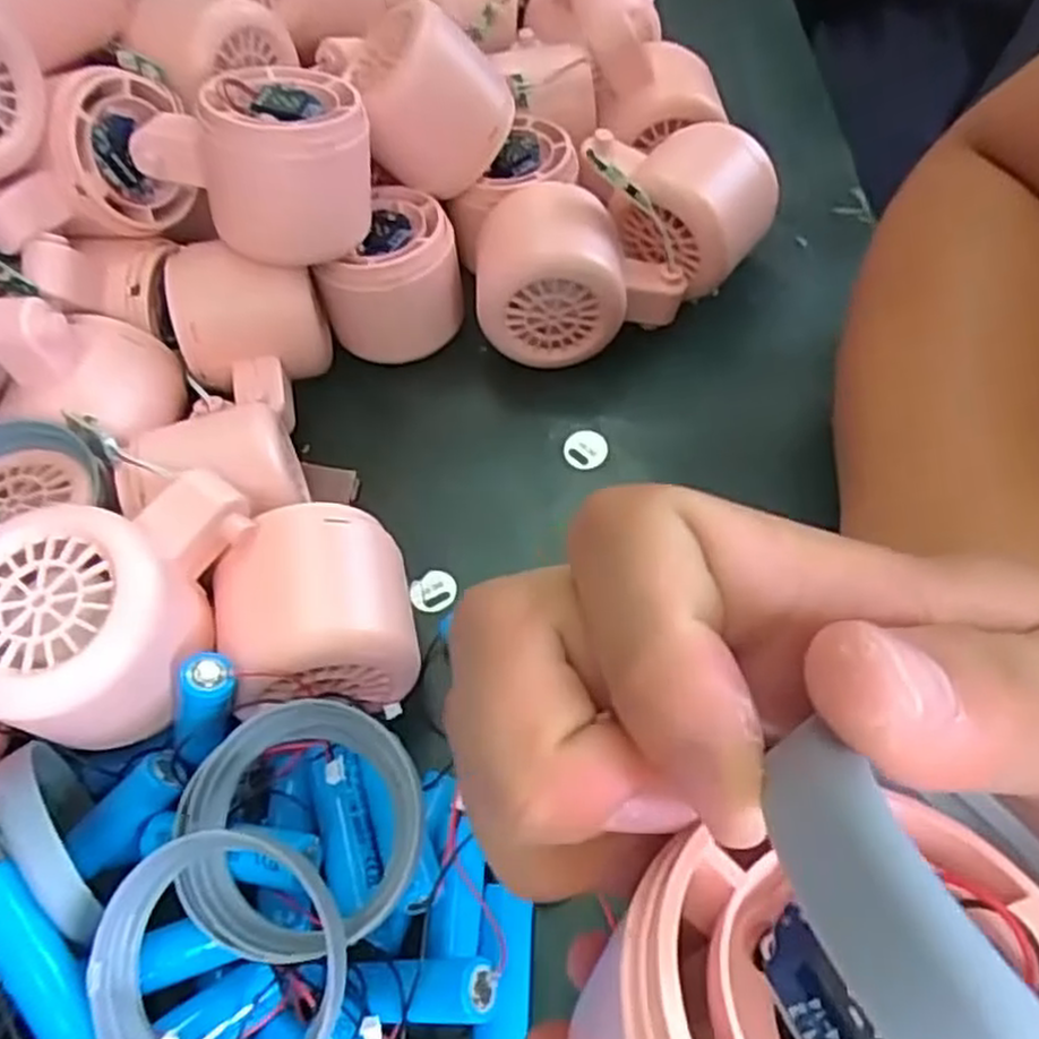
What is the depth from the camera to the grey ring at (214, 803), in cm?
21.3
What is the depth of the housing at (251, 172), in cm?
30.9
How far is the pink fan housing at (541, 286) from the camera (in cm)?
34.0
